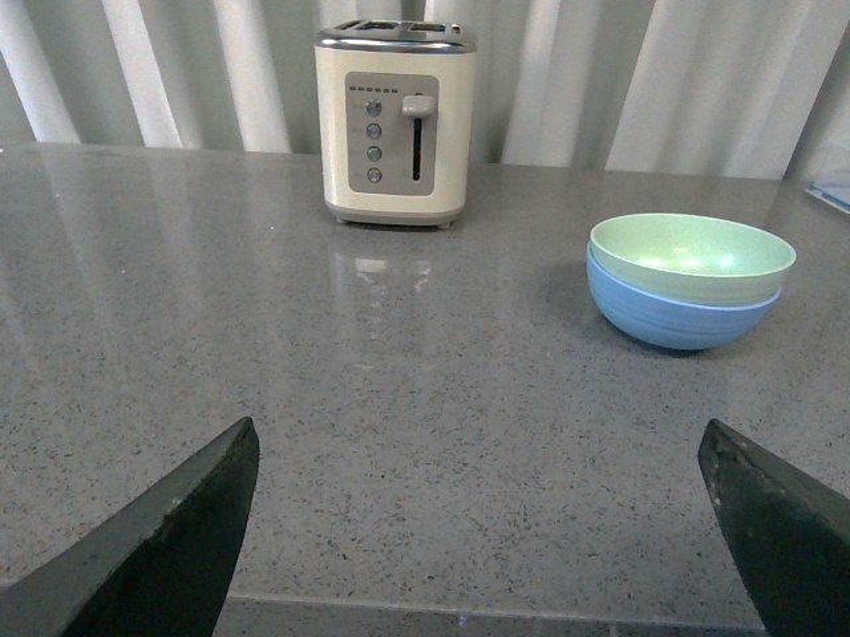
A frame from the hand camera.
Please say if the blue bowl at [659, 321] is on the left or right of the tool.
From what I can see, right.
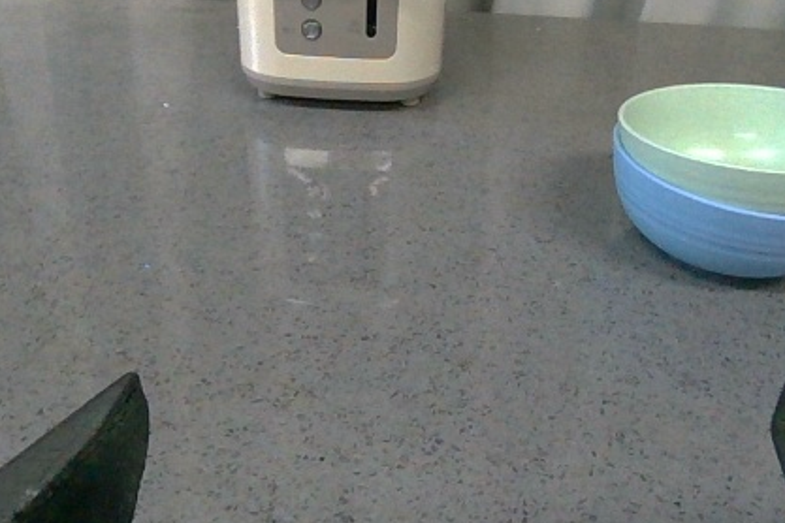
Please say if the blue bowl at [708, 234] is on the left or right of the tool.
From what I can see, right.
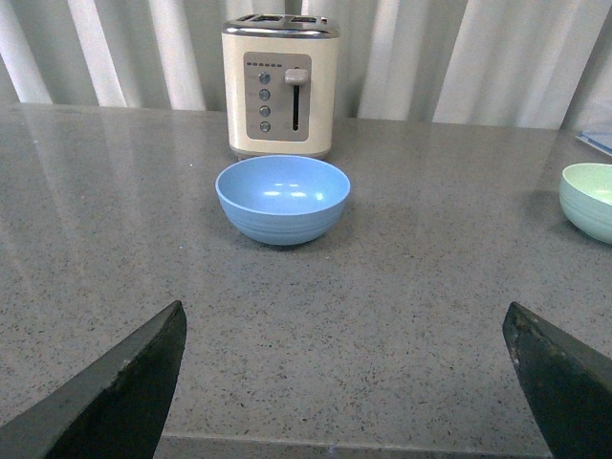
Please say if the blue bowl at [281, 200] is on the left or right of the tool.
From what I can see, left.
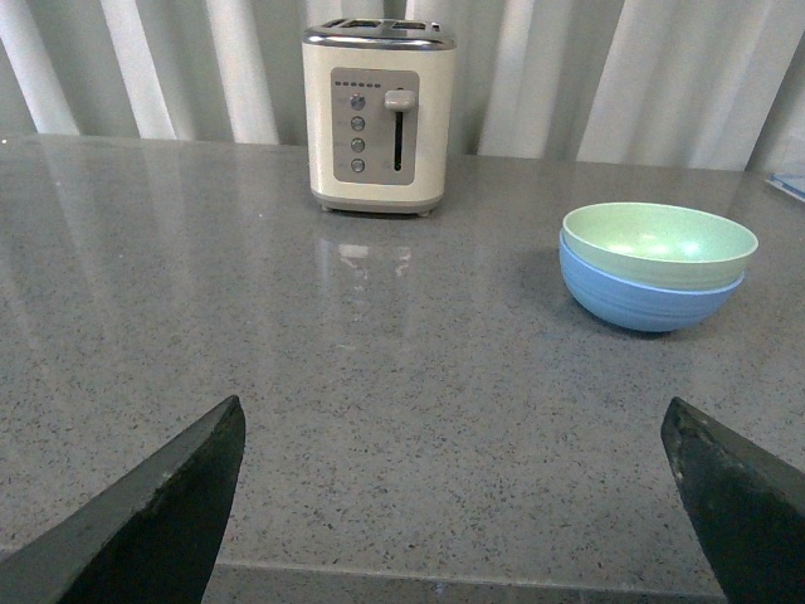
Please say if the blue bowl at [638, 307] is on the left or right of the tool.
From what I can see, right.
